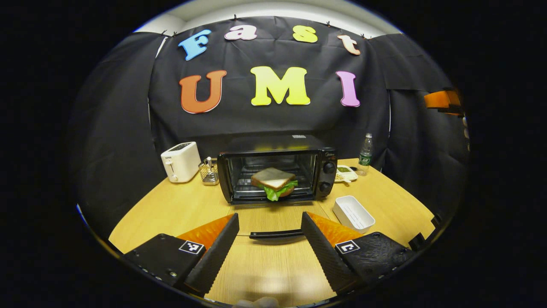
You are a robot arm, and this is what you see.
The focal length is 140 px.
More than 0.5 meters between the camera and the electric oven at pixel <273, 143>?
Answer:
no
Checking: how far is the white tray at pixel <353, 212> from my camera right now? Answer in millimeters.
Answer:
298
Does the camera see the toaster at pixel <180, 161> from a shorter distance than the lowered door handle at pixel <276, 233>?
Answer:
no
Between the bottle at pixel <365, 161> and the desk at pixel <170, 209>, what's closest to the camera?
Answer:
desk
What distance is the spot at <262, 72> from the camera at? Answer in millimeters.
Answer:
615
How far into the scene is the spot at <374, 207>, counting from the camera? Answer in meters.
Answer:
0.309
